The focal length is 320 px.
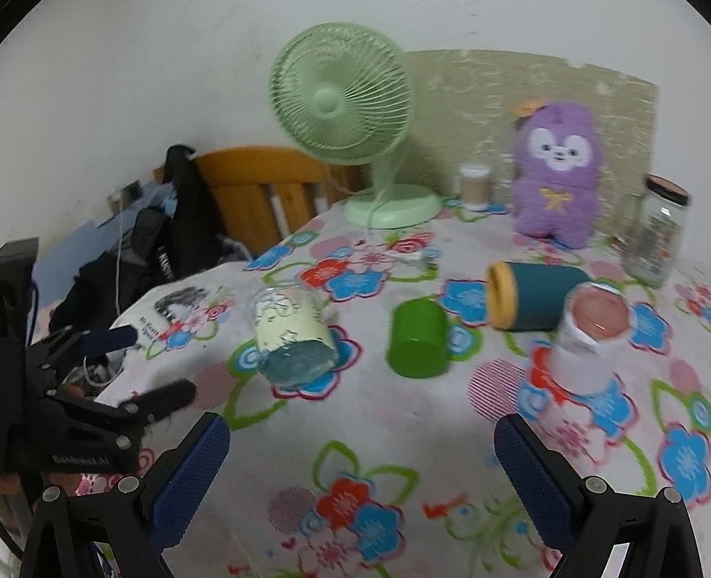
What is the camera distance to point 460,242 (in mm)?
438

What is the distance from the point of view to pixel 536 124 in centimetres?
37.2

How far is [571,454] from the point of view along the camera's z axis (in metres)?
0.173

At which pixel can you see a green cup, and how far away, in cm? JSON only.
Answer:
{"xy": [418, 345], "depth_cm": 23.7}

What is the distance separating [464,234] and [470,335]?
211 mm

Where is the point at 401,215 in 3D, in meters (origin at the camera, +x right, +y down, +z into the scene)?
(0.072, -0.118, 0.500)

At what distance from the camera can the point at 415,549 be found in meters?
0.148

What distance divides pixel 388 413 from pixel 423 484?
6.7cm

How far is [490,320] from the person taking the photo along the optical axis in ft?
0.984

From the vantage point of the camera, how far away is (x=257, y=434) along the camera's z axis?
9.39 inches

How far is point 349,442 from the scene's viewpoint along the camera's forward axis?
22.3 cm

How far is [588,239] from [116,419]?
0.558 metres

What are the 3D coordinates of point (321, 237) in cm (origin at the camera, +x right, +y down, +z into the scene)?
(-5.4, -8.4, 51.1)

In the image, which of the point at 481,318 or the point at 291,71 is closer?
the point at 481,318

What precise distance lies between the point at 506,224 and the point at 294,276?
338 mm

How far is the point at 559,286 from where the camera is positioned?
0.832ft

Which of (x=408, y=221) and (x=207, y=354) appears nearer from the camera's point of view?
(x=207, y=354)

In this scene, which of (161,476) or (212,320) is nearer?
(161,476)
